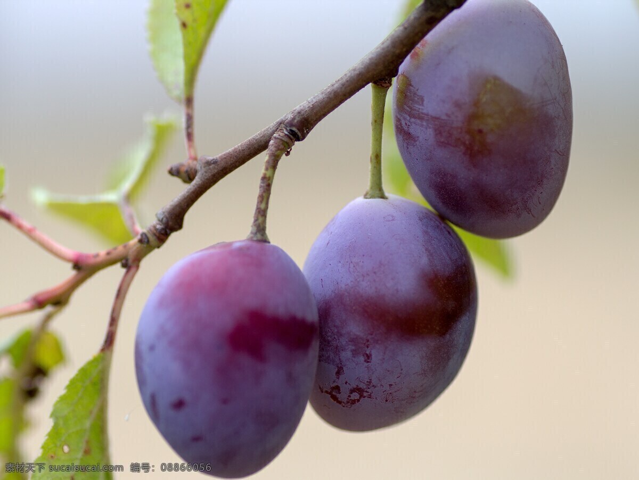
A straight line from the surface at column 402, row 120 to the reddish stem seen at column 118, row 307 would be 0.058 metres long.
Measured from the camera, the reddish stem seen at column 118, row 307 is 0.162 metres away.
Of the blurred leaf seen at column 411, row 192 and the plum seen at column 387, row 312, the one nearer the lens is the plum.
The picture puts the surface at column 432, row 346 at a depth of 0.149 metres.
The z-distance from the camera to the fruit stem seen at column 376, row 136 is 0.157 metres.
Measured in 3D, the distance from the blurred leaf seen at column 411, row 192 to the fruit stem seen at column 376, row 136 is 0.044 metres.
The surface at column 402, row 120 lies at roughly 0.153 metres from the camera.
The picture puts the surface at column 519, row 117 at a depth of 0.145 metres.
